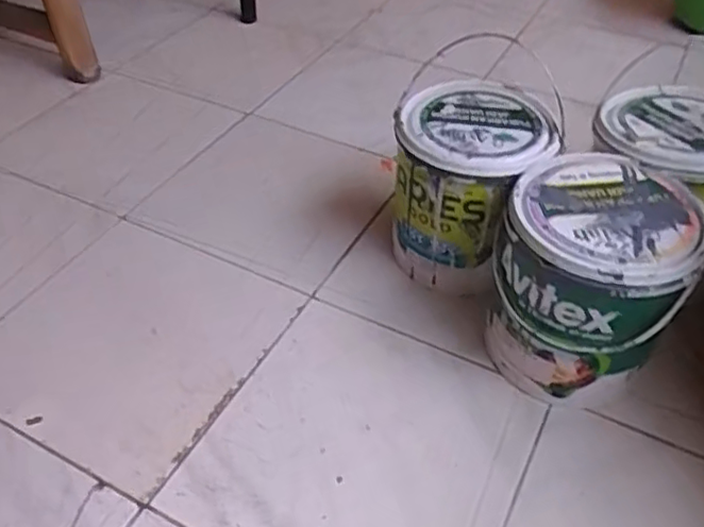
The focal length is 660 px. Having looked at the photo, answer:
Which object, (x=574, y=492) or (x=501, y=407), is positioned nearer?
(x=574, y=492)

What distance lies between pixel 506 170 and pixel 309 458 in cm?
34.7

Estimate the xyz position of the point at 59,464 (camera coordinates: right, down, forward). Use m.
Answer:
(-0.283, 0.195, 0.636)

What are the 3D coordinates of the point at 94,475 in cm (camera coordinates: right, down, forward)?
(-24.6, 20.2, 62.8)

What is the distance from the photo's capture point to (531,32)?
4.308 ft

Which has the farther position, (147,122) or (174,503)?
(147,122)

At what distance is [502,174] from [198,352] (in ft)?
1.241

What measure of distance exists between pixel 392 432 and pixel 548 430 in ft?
0.507

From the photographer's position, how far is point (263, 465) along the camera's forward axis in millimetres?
633

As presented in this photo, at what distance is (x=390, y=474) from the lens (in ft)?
2.068

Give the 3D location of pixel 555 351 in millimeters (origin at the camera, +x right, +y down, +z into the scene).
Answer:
(198, 85, 639)

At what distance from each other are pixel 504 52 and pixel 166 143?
0.654 metres

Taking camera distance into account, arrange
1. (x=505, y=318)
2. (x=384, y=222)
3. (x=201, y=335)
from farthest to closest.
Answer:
(x=384, y=222), (x=201, y=335), (x=505, y=318)

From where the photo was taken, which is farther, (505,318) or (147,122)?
(147,122)

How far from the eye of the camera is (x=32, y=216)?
0.899 meters

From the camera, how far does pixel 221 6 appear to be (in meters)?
1.326

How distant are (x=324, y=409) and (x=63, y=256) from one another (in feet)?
1.342

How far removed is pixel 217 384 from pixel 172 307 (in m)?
0.129

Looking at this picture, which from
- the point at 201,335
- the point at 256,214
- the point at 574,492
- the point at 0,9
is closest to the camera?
the point at 574,492

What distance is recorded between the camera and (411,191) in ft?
2.407

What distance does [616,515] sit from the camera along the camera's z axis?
1.952ft

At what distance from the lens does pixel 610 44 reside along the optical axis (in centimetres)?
132.5

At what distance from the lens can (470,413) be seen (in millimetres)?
676
